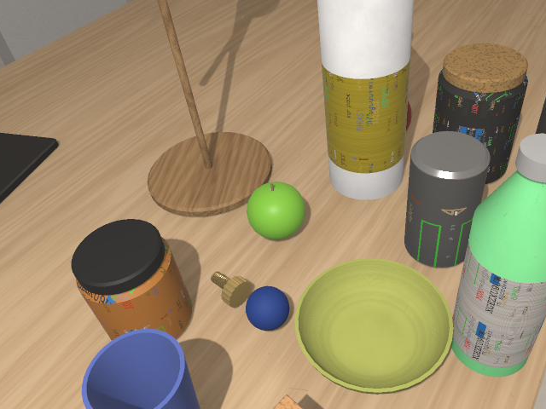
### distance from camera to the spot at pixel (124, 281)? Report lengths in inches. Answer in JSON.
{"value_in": 15.3}

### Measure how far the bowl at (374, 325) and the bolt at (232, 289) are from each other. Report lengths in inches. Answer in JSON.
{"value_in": 5.3}

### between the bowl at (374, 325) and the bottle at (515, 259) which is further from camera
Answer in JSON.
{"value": "bowl"}

